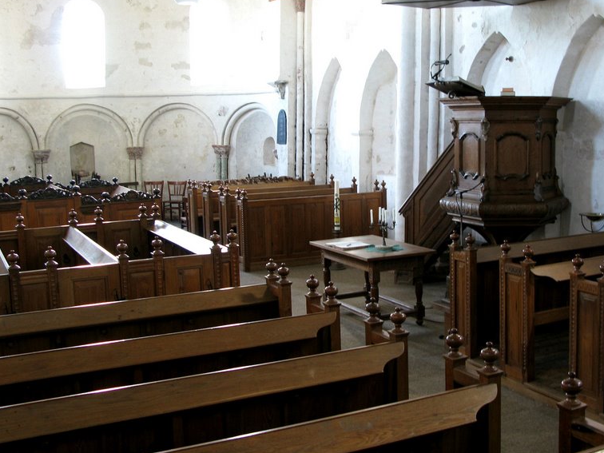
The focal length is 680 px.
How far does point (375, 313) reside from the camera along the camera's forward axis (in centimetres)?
437

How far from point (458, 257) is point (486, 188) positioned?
151 centimetres

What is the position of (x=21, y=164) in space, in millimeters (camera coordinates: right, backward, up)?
(-7131, -17856, 1602)

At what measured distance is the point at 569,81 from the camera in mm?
8369

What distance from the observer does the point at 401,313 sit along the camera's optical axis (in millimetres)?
4019

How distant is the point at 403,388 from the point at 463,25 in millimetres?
7429

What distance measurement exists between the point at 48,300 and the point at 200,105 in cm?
1261

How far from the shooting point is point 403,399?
4085 millimetres

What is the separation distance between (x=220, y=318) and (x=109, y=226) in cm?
390

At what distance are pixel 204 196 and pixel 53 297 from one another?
640 centimetres

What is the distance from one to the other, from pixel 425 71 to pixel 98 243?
212 inches

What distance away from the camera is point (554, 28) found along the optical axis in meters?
8.29

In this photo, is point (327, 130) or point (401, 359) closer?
point (401, 359)

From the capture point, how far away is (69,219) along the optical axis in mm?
8831

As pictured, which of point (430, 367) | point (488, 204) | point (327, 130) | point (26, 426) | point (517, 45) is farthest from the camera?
point (327, 130)

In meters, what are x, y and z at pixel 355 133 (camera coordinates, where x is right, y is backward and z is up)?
(1.09, -13.84, 1.89)

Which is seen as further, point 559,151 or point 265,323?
point 559,151

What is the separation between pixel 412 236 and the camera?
31.3 ft

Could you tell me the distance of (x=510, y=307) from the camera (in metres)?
5.97

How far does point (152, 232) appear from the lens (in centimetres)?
849

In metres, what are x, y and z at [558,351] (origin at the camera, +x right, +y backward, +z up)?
(2.49, -6.55, -1.22)

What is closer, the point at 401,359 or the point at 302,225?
the point at 401,359

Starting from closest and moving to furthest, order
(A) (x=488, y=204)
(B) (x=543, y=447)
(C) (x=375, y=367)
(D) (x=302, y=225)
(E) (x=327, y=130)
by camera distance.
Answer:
(C) (x=375, y=367) → (B) (x=543, y=447) → (A) (x=488, y=204) → (D) (x=302, y=225) → (E) (x=327, y=130)
